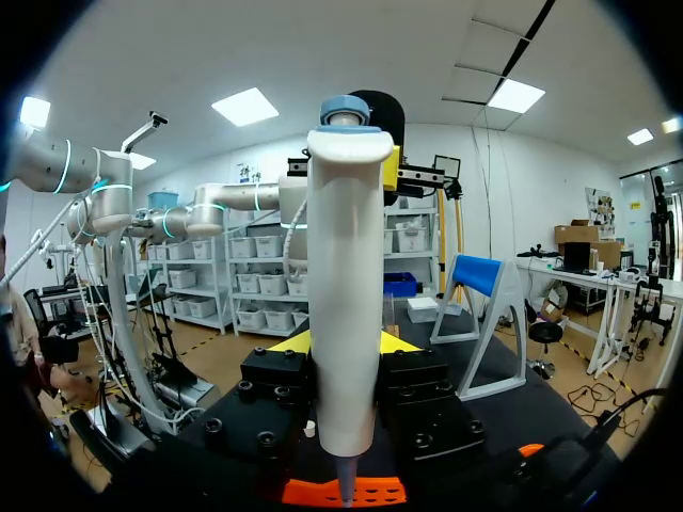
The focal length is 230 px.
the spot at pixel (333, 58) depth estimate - 1.41 metres.
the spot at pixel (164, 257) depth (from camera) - 2.60 metres.
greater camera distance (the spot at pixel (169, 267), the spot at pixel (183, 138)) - The spot at pixel (169, 267).
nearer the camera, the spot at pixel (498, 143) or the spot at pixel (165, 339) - The spot at pixel (165, 339).
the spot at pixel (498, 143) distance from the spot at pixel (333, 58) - 2.49 metres.
